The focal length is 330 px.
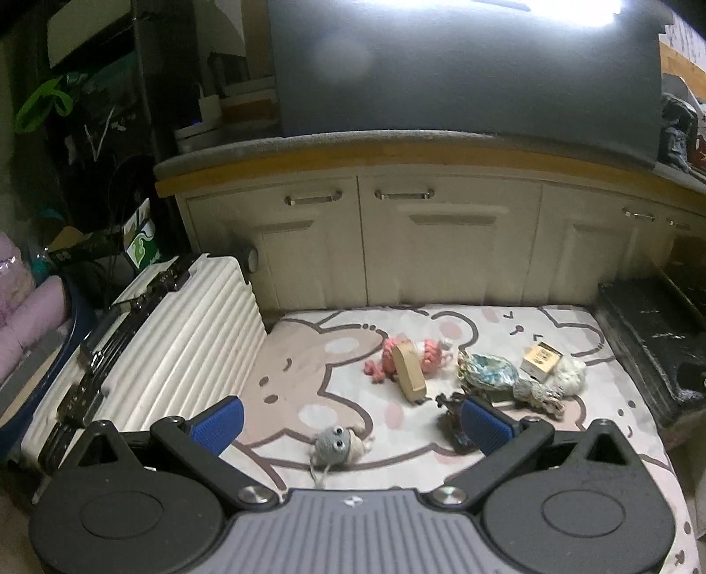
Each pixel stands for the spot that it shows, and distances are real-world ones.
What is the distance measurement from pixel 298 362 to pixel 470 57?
1.998 ft

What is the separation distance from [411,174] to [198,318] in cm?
42.3

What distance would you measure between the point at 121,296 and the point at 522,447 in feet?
2.098

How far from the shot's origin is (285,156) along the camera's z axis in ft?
1.641

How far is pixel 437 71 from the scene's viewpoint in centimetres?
39.3

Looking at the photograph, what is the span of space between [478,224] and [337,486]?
0.501 m

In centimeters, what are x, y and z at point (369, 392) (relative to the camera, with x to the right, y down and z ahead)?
(2.6, 13.1, 53.0)

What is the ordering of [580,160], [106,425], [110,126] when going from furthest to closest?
[110,126], [580,160], [106,425]

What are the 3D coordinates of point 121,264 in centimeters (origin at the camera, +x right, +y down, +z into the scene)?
(-47.5, -10.0, 54.2)

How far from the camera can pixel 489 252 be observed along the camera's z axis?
0.592 meters

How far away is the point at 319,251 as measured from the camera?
63.9 centimetres

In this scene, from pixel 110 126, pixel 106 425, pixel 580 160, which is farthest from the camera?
pixel 110 126

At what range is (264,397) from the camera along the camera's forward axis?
543mm

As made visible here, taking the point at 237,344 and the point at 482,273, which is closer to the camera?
the point at 237,344

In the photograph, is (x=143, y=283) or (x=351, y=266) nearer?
(x=143, y=283)

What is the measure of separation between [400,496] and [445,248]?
0.604m

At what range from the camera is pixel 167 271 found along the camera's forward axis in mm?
521

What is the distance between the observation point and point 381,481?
393 millimetres

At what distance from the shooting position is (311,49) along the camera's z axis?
39.0 cm

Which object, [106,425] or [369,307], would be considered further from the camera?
[369,307]

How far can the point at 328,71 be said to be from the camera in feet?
1.361

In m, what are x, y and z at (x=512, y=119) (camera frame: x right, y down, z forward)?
(0.244, -0.296, 0.393)

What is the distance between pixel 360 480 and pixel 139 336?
36.6 centimetres
